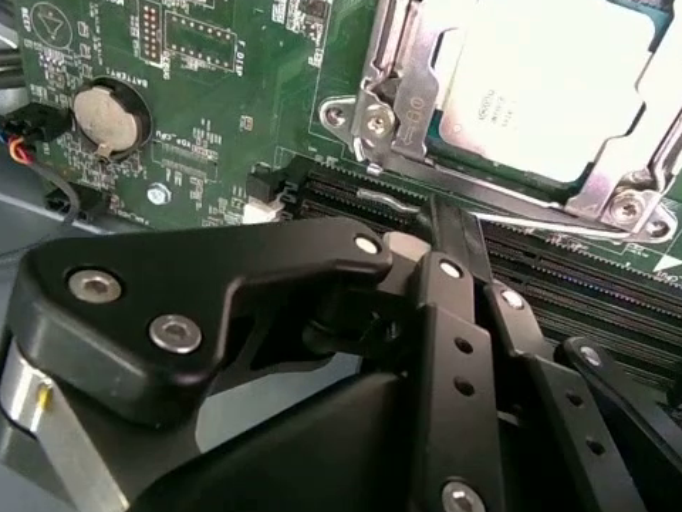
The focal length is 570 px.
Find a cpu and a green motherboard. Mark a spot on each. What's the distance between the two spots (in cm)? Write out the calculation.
Cpu: at (563, 80), depth: about 13.2 cm
Green motherboard: at (222, 59), depth: about 15.4 cm
Offset in the image plane: about 8.8 cm
Depth offset = 15.4 - 13.2 = 2.2 cm
Distance = sqrt(offset in the image plane^2 + depth offset^2) = sqrt(8.8^2 + 2.2^2) = 9.1 cm
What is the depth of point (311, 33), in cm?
14.5
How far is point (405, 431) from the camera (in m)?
0.079
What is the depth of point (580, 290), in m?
0.173
